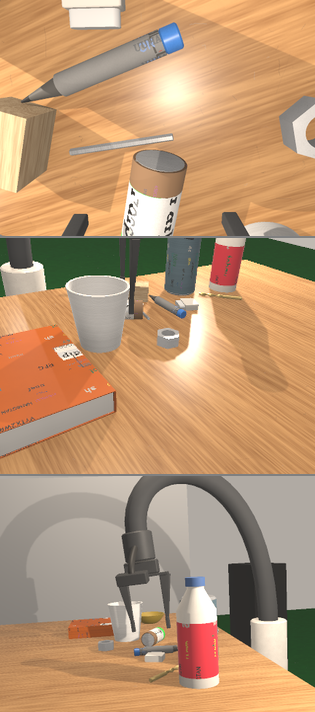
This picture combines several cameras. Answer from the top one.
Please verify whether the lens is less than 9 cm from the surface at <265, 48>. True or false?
false
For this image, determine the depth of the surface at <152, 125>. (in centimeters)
15
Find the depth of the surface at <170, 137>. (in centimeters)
14
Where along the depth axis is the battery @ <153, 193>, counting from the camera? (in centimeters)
12
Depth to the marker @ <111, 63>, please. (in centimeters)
13
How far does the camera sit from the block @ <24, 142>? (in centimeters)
12
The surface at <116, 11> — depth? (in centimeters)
13
